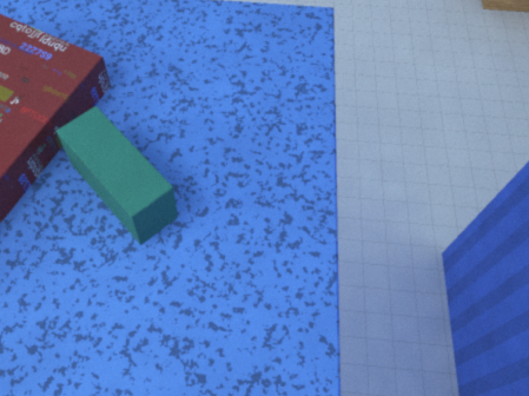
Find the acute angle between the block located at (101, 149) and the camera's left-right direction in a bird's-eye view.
47°
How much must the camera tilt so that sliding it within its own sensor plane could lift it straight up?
62°
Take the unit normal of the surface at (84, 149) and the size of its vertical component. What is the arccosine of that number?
1°
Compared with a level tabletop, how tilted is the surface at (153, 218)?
90°
